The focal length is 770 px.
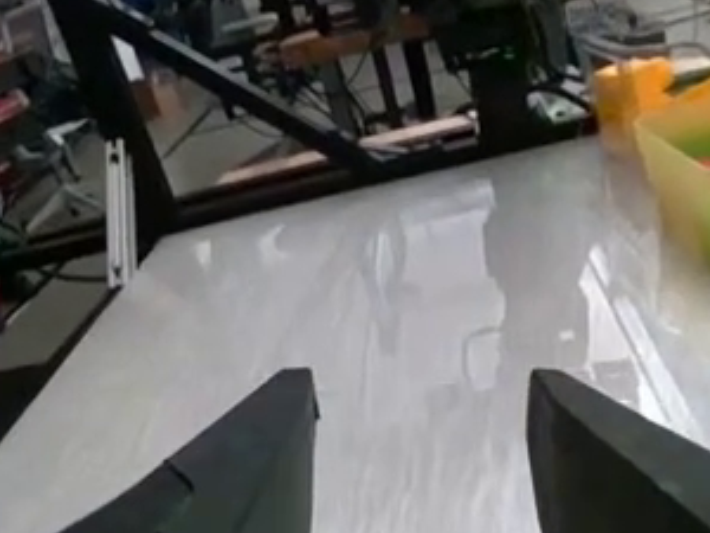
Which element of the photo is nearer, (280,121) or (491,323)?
(491,323)

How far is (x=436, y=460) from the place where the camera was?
35.3 cm

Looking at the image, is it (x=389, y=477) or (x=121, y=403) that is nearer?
(x=389, y=477)

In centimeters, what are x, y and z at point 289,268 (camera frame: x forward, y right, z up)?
(61.5, -5.2, -0.2)

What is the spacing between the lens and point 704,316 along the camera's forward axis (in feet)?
1.309

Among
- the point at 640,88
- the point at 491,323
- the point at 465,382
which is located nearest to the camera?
the point at 465,382

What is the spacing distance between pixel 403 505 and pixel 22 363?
0.386m

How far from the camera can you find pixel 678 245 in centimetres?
47.4

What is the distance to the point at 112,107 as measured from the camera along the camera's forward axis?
2.420 feet

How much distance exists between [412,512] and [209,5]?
2.383 m

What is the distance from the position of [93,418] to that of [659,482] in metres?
0.457

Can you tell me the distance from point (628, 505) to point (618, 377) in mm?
313

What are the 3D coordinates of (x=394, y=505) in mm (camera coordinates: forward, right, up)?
(333, 17, -104)

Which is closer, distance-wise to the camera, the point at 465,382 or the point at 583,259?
the point at 465,382

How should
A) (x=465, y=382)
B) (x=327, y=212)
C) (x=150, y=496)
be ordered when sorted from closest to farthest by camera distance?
(x=150, y=496) → (x=465, y=382) → (x=327, y=212)

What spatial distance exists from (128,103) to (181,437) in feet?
1.369

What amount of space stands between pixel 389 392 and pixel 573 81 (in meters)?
0.415

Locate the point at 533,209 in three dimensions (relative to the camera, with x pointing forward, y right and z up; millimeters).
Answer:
(590, 135, 43)

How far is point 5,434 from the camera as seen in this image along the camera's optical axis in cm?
49.0

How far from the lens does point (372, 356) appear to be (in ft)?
1.494

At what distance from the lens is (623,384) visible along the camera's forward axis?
0.365 meters

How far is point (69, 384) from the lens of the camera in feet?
1.744

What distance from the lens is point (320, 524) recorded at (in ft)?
1.098
